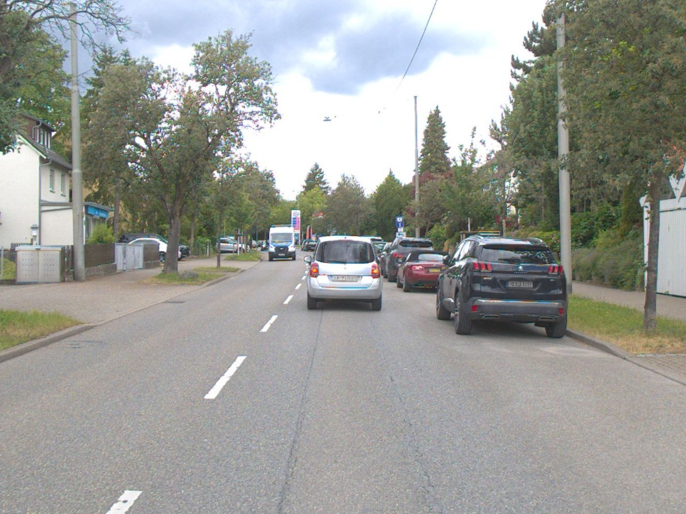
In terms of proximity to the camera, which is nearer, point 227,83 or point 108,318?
point 108,318

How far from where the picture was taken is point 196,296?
24.6m

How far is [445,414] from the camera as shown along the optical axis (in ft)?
25.2

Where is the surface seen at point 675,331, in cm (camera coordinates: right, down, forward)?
(550, 117, 1412)

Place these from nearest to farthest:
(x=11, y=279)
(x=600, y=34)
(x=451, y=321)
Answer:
(x=600, y=34), (x=451, y=321), (x=11, y=279)

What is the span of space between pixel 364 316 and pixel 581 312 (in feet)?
14.4

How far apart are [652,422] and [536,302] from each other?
20.6 ft

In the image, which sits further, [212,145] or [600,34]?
[212,145]

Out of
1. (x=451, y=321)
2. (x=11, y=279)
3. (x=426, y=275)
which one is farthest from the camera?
(x=11, y=279)

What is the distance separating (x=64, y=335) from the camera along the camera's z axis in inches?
556

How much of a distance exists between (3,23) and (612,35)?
1086cm

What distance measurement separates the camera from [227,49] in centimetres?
3283

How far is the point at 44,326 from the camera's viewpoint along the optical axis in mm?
14498

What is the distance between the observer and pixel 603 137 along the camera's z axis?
537 inches

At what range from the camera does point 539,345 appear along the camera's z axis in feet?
42.8

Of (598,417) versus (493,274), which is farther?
(493,274)

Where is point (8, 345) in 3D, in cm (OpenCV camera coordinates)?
(-481, 121, 1246)

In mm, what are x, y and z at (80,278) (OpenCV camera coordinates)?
(-8964, 692, 29514)

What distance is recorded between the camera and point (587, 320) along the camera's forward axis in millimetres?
16138

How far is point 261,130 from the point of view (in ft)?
101

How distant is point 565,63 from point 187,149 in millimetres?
17337

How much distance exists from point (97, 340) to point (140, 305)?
24.2 feet

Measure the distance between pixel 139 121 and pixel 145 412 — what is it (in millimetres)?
28693
